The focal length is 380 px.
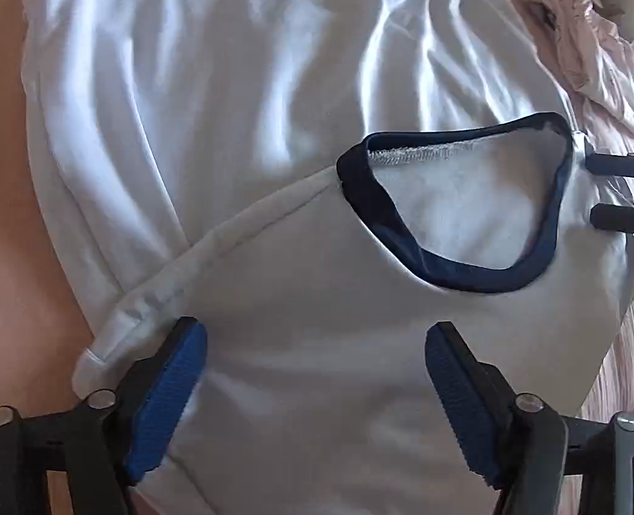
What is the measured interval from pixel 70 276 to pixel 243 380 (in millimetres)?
65

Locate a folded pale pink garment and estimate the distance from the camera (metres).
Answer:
[591,65], 0.266 metres

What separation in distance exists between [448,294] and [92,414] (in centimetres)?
13.1

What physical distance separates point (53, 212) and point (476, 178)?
0.18m

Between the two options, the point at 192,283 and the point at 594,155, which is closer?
the point at 192,283

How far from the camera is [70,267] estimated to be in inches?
4.06

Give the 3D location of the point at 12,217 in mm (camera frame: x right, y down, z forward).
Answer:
(-103, -11, 96)

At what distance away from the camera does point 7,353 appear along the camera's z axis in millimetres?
87

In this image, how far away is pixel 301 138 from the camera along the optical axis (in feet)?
0.48

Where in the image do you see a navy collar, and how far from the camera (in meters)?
(468,276), 0.151 meters

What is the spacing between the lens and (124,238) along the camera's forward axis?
112 mm

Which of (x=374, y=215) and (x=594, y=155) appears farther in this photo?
(x=594, y=155)

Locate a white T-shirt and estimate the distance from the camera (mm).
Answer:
[259,113], 143 mm

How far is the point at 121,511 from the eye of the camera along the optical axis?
0.148 feet

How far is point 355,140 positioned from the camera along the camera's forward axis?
156 millimetres

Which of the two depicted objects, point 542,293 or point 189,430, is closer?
point 189,430

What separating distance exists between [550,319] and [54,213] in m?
0.23

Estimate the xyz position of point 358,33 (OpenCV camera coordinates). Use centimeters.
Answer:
(2.2, -11.9, 17.4)

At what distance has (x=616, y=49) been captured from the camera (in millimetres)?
328

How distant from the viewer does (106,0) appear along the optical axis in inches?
4.59
